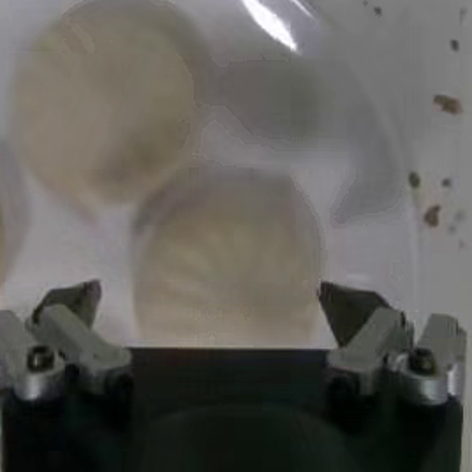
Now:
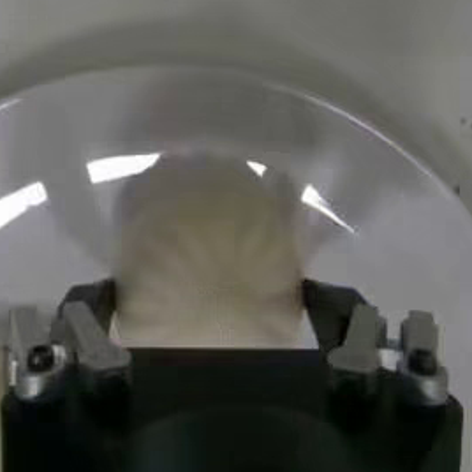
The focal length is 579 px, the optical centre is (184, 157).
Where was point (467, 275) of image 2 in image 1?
[358, 138]
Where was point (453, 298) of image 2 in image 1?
[345, 160]
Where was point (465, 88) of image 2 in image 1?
out of view
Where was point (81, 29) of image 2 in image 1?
out of view
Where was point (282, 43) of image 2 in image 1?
out of view
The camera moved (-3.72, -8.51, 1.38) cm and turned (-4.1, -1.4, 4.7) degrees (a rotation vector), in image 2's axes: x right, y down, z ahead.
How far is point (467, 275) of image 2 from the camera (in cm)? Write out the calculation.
Same point in image 1: (358, 138)
Lens distortion: small
Without the rotation = (358, 138) rotated by (4.1, 1.4, -4.7) degrees = (371, 81)
Parallax in y = 81 − 275 = -194 px
Pixels from centre = 81 − 157 = -76 px
Depth = (focal length × move down − pixels from centre × move ahead) ÷ parallax = (579 × (-8.51) − (-76) × 1.38) ÷ (-194) = (-4927.29 − (-104.88)) ÷ (-194) = -4822.41 ÷ (-194) = 24.9 cm
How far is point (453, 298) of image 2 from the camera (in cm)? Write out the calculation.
Same point in image 1: (345, 160)
Lens distortion: small
Without the rotation = (345, 160) rotated by (4.1, 1.4, -4.7) degrees = (359, 104)
Parallax in y = 104 − 298 = -194 px
Pixels from centre = 104 − 157 = -53 px
Depth = (focal length × move down − pixels from centre × move ahead) ÷ parallax = (579 × (-8.51) − (-53) × 1.38) ÷ (-194) = (-4927.29 − (-73.14)) ÷ (-194) = -4854.15 ÷ (-194) = 25.0 cm
